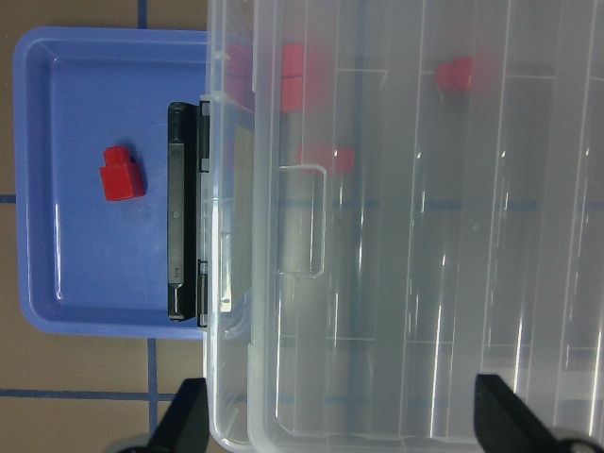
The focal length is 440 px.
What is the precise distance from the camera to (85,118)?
491 millimetres

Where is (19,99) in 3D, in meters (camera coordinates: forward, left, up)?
(0.469, 0.307, 0.138)

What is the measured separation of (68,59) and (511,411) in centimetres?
53.6

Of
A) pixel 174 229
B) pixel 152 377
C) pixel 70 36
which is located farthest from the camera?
pixel 152 377

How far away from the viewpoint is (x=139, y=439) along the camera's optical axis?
534mm

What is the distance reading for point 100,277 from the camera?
20.11 inches

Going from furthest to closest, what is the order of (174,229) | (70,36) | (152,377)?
(152,377) > (70,36) > (174,229)

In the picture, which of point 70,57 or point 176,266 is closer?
point 176,266

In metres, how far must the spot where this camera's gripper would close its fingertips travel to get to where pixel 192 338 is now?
0.380

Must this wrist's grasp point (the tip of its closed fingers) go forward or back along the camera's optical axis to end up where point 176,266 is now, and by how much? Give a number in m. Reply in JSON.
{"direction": "forward", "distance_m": 0.196}

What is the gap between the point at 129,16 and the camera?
1.568 feet

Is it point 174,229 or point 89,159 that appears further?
point 89,159

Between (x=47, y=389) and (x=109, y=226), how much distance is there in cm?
21.8

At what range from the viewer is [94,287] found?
1.680ft

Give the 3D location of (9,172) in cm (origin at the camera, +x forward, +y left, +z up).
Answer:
(49.7, 33.6, 6.4)

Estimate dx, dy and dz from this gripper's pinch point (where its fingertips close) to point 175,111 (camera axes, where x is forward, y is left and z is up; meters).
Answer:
(0.180, 0.113, 0.148)

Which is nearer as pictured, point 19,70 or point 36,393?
point 19,70

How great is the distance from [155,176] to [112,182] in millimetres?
47

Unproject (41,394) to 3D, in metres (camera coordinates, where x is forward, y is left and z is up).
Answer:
(0.530, 0.321, -0.203)

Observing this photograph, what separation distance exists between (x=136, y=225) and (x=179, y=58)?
0.191 m

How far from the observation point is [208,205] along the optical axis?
0.340 m

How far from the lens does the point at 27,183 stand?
47.9 centimetres

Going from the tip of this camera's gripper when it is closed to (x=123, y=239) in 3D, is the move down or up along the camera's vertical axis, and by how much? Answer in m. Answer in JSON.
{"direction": "up", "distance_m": 0.045}

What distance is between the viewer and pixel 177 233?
0.353 meters

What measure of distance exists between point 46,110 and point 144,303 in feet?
0.795

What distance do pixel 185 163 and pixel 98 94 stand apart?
218 mm

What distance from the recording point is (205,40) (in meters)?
0.454
